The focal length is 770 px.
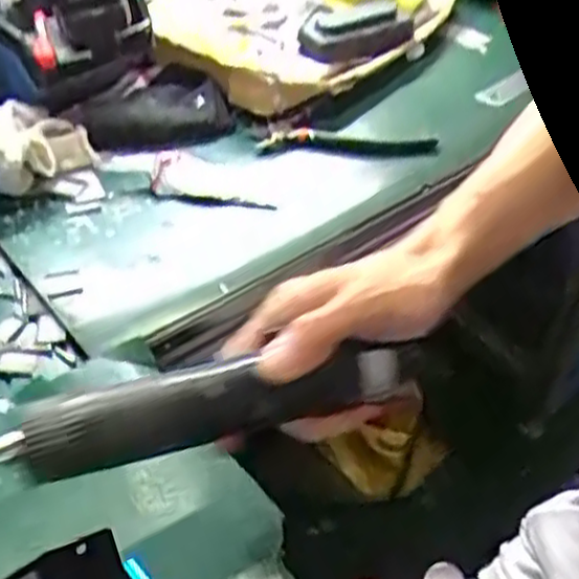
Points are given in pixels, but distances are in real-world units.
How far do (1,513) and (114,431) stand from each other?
0.11 metres

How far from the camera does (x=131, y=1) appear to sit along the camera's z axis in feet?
1.94

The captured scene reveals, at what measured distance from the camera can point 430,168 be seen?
59.7 centimetres

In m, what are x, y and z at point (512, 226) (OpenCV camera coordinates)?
(0.126, -0.036, 0.441)

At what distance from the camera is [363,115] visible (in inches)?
24.93

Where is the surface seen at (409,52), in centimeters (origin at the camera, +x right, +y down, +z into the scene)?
(10.7, -21.0, 69.0)

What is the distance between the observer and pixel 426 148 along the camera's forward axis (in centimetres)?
60.6

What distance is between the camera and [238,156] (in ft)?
1.97

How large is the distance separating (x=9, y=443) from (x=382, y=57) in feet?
1.62

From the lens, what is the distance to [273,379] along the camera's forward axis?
34.7 centimetres

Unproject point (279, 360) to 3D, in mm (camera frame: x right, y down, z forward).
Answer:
(-5, 32, 347)

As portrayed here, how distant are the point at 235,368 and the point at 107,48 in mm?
348

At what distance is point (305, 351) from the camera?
34.9 centimetres

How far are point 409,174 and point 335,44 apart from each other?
144 millimetres

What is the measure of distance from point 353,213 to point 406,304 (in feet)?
0.70

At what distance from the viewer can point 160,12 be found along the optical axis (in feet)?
2.25

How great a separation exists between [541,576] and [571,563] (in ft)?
0.08

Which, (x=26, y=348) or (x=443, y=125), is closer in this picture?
(x=26, y=348)

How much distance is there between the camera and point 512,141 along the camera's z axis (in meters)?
0.47

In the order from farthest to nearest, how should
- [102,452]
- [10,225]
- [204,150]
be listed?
[204,150] → [10,225] → [102,452]

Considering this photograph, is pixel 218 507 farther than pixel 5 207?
No

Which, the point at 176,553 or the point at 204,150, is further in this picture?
the point at 204,150

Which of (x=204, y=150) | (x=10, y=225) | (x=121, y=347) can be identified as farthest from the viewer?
(x=204, y=150)
